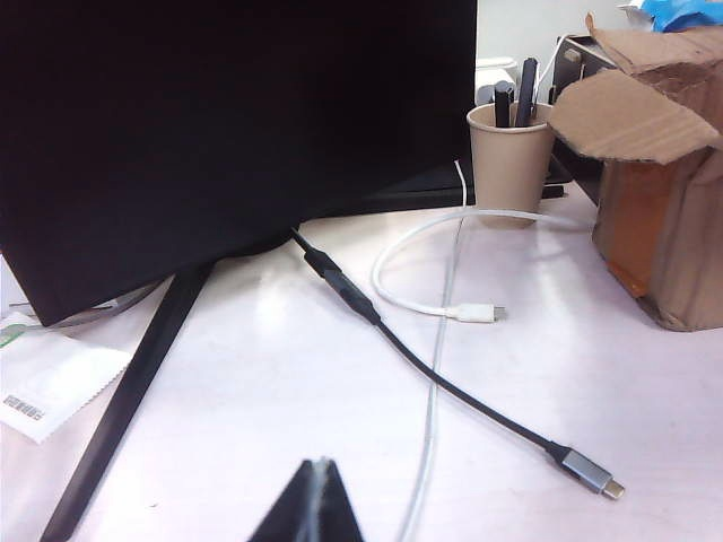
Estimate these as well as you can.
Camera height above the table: 9 inches
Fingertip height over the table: 6 inches
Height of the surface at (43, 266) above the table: 3 inches
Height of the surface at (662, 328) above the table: 0 inches
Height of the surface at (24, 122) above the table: 6 inches
